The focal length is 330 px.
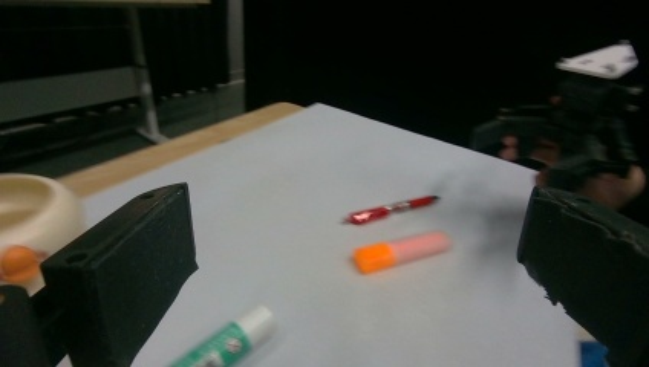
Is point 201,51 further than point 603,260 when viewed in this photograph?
Yes

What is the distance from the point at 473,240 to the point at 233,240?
0.903ft

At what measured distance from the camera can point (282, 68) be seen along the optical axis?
1.526 metres

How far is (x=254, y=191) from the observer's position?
16.96 inches

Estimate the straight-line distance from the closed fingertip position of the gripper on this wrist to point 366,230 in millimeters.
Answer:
282

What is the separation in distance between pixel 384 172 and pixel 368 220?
135 mm

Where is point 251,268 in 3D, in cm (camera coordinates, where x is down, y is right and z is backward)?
(8.1, -7.0, -32.0)

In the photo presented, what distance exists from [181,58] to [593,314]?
258.1 cm

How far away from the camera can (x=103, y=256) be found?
2.29 inches

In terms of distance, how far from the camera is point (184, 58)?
2282mm

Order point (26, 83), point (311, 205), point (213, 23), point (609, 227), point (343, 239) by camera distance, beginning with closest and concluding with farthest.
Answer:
point (609, 227) < point (343, 239) < point (311, 205) < point (26, 83) < point (213, 23)

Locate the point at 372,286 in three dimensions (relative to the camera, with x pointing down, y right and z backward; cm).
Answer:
(9.8, 4.6, -31.7)

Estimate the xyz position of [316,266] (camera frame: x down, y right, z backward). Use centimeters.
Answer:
(8.2, -0.8, -33.0)

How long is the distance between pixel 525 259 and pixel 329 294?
0.784 ft

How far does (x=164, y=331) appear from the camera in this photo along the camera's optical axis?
25.6 cm

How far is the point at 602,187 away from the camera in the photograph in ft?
1.183

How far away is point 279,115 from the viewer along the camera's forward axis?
2.331 feet

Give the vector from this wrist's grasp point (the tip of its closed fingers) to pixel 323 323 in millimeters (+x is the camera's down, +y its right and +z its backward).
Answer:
(109, -10, -164)

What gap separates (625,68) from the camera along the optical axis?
12.20 inches

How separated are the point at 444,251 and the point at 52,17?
1834 millimetres

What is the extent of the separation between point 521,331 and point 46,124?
234.2 cm

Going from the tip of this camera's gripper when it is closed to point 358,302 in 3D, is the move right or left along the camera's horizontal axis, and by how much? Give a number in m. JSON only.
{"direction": "right", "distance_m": 0.022}

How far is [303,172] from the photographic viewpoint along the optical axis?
0.487m

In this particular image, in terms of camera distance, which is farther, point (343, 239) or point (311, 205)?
point (311, 205)

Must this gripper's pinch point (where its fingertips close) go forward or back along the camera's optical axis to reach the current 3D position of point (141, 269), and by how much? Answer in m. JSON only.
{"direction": "back", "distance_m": 0.046}

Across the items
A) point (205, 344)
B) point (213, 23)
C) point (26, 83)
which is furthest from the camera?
point (213, 23)

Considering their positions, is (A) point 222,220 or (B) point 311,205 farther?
(B) point 311,205
